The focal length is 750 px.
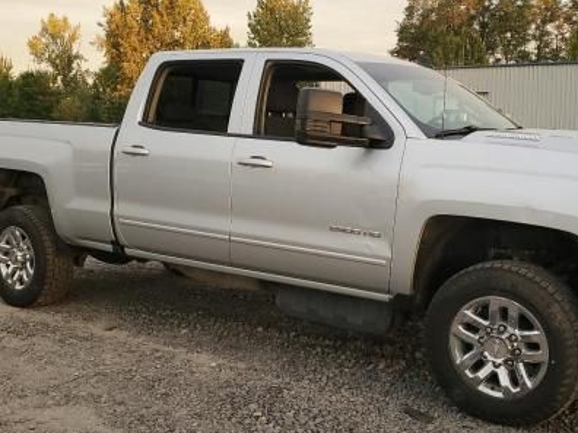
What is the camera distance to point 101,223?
5.58 metres

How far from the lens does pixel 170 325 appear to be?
18.7 ft

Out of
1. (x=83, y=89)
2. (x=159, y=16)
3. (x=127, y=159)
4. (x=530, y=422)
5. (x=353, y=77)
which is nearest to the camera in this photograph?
(x=530, y=422)

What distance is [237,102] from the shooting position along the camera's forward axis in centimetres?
490

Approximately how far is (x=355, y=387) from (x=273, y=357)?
74cm

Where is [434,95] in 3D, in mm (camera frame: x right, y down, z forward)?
(911, -760, 4655)

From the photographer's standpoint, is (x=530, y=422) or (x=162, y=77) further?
(x=162, y=77)

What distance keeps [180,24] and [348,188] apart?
50.2m

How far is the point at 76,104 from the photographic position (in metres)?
53.3

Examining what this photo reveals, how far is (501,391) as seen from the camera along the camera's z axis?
12.1 ft

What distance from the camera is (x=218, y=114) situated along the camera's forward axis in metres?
5.18

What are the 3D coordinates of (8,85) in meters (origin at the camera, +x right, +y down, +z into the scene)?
(-20.34, -9.52, 56.62)

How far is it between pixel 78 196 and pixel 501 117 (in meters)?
3.13

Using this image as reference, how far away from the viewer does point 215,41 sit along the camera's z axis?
52.9 meters

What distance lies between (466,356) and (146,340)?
96.9 inches

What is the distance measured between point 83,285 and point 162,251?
84.9 inches

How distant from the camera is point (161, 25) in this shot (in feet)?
167

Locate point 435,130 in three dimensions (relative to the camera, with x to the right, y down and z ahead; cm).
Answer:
(82, -48, 417)

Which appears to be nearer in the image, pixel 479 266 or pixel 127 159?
pixel 479 266

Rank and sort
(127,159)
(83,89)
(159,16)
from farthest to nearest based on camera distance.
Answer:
1. (83,89)
2. (159,16)
3. (127,159)

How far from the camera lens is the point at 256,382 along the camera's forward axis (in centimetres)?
442

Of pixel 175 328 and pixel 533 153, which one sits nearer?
pixel 533 153

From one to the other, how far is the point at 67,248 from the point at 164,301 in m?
0.92
